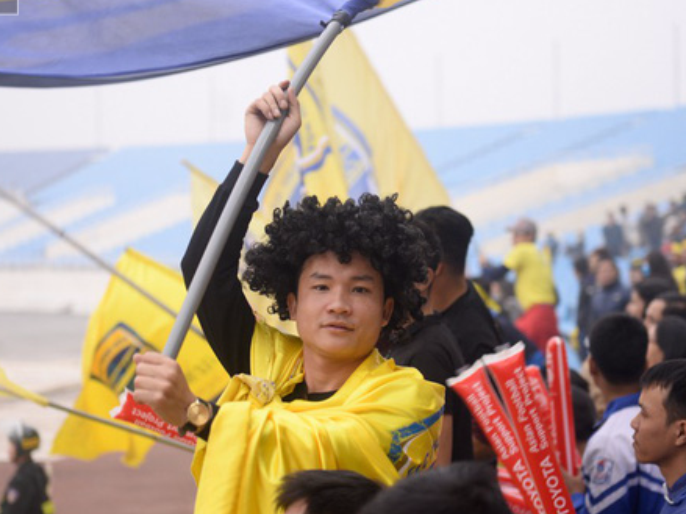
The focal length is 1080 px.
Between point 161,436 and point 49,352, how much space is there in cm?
2425

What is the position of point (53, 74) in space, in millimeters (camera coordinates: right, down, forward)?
(-819, -518, 3080)

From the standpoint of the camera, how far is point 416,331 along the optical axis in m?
3.56

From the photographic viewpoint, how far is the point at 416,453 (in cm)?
250

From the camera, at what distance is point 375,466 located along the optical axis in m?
2.37

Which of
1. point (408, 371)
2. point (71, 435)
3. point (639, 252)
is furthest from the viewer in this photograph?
point (639, 252)

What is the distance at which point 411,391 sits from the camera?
8.23 ft

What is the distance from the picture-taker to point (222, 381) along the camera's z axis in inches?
214

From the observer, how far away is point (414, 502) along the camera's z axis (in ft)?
6.08

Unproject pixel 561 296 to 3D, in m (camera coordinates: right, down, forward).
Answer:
(5.10, 0.91, 25.18)

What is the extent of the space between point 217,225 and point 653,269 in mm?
8140

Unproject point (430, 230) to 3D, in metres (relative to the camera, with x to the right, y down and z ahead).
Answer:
(0.30, -0.09, 3.72)

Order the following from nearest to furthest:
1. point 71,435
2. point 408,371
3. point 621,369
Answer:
1. point 408,371
2. point 621,369
3. point 71,435

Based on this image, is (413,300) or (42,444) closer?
(413,300)

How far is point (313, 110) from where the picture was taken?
5.55 metres

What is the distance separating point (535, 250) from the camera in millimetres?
10325

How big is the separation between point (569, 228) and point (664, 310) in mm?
25416

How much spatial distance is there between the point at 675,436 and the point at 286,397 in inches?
43.5

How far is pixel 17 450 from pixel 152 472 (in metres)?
5.70

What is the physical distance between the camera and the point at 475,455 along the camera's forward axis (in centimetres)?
489

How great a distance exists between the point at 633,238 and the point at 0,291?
26737 millimetres

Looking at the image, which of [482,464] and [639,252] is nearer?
[482,464]

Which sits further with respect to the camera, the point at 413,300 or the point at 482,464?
the point at 413,300
